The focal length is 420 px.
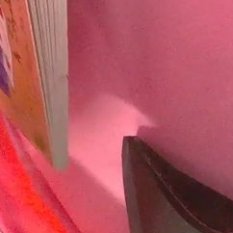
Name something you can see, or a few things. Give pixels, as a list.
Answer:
- orange-covered book (7, 6)

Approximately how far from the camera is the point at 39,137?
0.444 ft

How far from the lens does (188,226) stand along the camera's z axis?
0.074 metres

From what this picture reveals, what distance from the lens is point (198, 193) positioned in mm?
95

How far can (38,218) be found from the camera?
0.188 m
